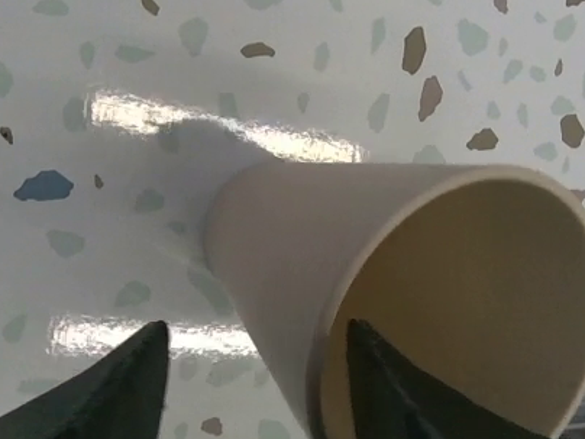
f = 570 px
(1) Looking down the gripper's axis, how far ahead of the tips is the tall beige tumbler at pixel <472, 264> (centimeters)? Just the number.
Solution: 2.7
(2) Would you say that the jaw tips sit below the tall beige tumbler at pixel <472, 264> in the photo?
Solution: yes
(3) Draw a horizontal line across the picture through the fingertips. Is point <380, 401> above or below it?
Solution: below
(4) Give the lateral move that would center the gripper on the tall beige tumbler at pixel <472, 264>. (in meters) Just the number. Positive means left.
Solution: -0.064
